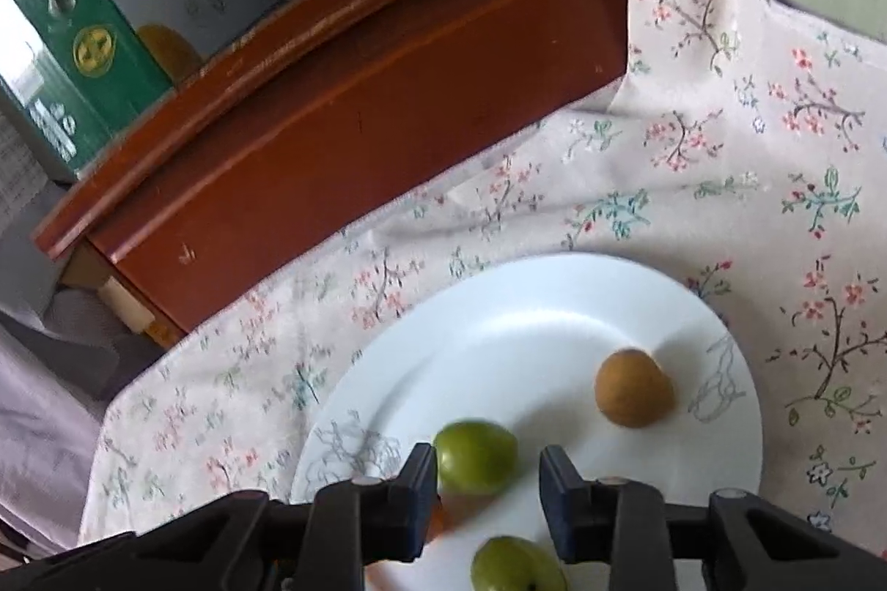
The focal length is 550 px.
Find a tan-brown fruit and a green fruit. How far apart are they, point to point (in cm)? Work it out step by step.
Tan-brown fruit: pixel (634, 393), depth ≈ 18.6 cm
Green fruit: pixel (512, 572), depth ≈ 16.0 cm
Offset across the image ≈ 7.0 cm
Depth offset = 18.6 - 16.0 = 2.6 cm
Straight-line distance = √(offset across the image² + depth offset²) = √(7.0² + 2.6²) = 7.5 cm
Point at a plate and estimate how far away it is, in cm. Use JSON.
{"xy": [512, 347], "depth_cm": 25.3}
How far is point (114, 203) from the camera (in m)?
0.304
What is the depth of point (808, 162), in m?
0.228
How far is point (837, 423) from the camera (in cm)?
16.3
